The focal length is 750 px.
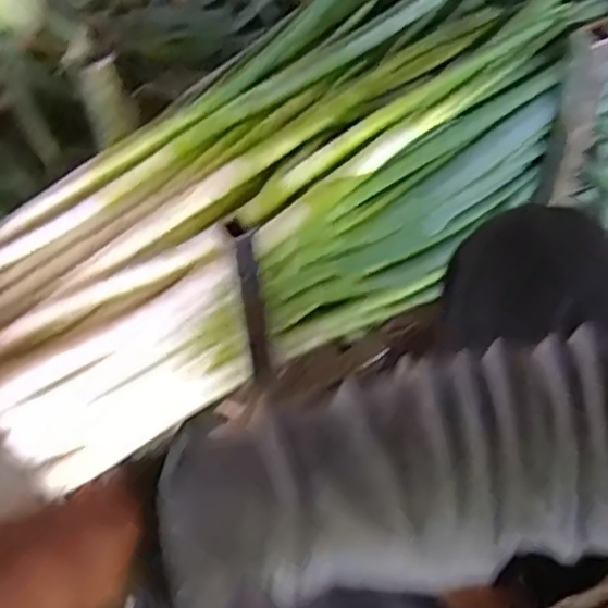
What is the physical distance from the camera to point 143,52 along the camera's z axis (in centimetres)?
120.5

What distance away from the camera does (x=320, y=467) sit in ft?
0.927

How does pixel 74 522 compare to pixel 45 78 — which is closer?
pixel 74 522

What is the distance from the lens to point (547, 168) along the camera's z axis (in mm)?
740

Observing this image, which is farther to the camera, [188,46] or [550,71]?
[188,46]

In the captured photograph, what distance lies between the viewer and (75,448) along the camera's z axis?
2.195ft

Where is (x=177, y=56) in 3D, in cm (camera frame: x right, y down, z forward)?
(-20.3, -39.8, 120.1)

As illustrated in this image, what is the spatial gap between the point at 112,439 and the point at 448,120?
415 mm

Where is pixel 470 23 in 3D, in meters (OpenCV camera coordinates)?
(0.147, -0.248, 0.666)

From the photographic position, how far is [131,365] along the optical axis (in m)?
0.657

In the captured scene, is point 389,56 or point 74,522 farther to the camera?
point 389,56

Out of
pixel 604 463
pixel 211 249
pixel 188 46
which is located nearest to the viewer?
pixel 604 463

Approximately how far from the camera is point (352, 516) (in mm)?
286

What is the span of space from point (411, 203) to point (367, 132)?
8.5 cm

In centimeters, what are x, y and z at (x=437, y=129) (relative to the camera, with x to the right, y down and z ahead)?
(11.6, -15.1, 65.5)

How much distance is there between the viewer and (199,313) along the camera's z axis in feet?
2.106

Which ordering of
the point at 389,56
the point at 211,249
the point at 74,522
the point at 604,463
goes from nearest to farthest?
the point at 74,522, the point at 604,463, the point at 211,249, the point at 389,56

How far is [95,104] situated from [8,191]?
0.881 feet

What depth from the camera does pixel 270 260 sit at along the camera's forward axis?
66.6cm

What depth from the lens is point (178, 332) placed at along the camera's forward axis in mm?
651

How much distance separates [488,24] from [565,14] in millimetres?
63

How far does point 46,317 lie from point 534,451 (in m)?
0.441

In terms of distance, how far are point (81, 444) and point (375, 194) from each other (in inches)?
13.73
